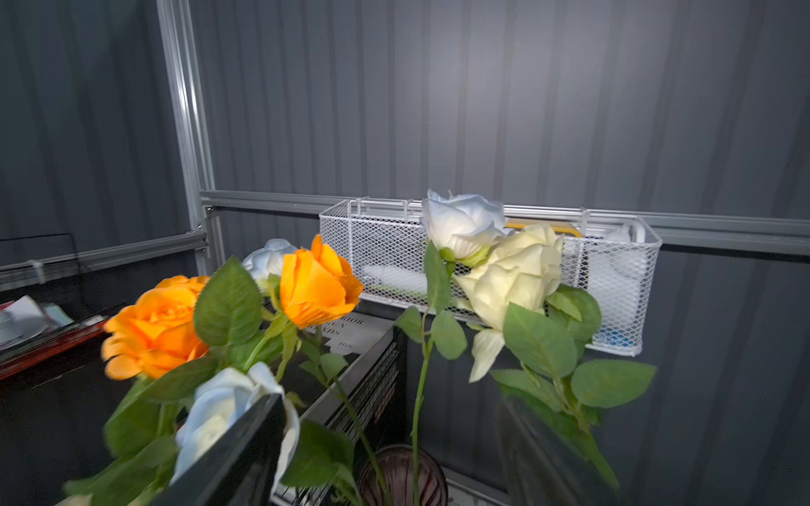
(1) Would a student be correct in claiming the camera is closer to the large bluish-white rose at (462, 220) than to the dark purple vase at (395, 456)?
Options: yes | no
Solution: yes
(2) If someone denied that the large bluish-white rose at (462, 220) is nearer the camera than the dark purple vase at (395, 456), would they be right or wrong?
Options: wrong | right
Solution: wrong
